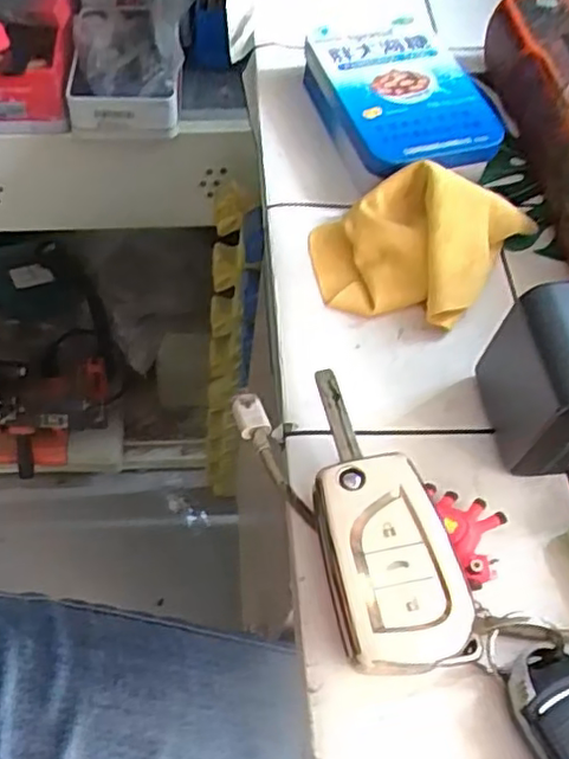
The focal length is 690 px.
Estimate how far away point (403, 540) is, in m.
0.22
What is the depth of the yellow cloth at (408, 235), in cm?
28.4
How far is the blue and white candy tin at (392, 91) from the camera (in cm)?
32.7
